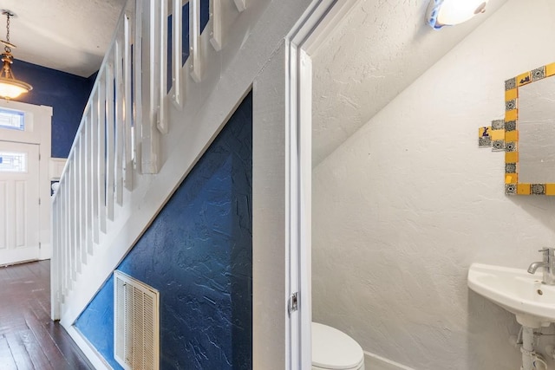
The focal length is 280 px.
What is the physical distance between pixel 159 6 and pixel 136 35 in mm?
191

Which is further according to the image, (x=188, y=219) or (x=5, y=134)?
(x=5, y=134)

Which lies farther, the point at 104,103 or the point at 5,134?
the point at 5,134

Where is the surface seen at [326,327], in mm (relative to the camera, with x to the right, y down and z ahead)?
(266, 772, 1497)

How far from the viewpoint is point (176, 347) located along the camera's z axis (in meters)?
1.14

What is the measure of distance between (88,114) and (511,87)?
2309 millimetres

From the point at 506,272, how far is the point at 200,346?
1.44 metres

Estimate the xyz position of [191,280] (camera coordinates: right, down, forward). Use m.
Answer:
(-0.33, 0.36, 1.05)

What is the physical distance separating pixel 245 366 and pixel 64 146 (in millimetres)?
4790

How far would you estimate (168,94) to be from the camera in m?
1.14

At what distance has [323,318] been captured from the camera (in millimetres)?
1974

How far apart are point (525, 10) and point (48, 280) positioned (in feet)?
15.4

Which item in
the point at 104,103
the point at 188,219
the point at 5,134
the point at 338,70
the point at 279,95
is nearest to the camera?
the point at 279,95

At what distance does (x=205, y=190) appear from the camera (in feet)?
3.24

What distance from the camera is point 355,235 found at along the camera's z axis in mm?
1833

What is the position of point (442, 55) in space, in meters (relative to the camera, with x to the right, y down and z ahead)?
(0.90, -0.71, 1.51)

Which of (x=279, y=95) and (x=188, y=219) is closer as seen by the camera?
(x=279, y=95)

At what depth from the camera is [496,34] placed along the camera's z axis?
4.49 feet

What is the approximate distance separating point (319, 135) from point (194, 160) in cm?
94

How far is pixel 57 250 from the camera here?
221cm

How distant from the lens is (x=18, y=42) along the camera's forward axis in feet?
11.1

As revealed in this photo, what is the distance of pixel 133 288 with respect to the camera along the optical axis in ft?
4.43

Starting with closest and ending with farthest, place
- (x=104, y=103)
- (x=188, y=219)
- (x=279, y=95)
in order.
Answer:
(x=279, y=95)
(x=188, y=219)
(x=104, y=103)
